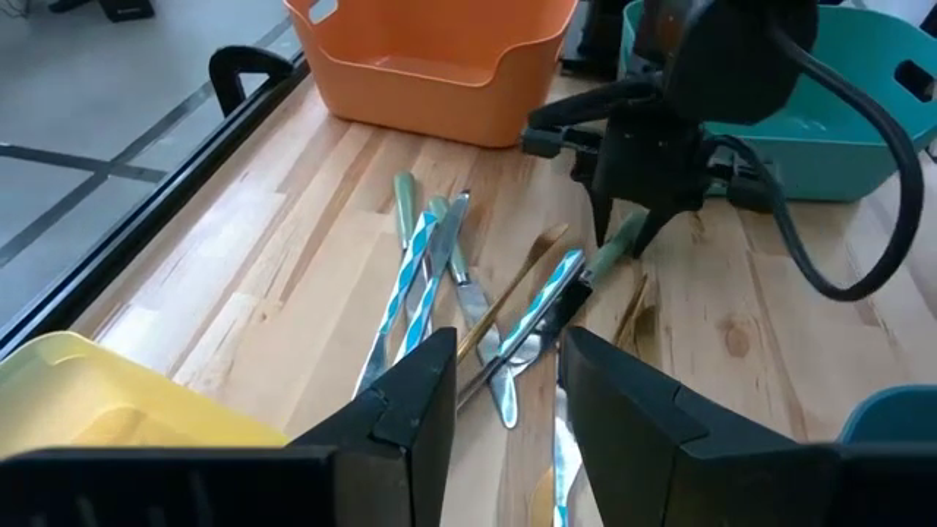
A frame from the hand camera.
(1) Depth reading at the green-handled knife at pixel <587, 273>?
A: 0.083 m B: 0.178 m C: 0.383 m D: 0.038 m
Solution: C: 0.383 m
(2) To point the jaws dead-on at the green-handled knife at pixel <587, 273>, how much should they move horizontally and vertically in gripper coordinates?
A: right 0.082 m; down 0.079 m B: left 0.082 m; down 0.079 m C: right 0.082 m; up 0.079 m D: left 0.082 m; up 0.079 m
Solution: A: right 0.082 m; down 0.079 m
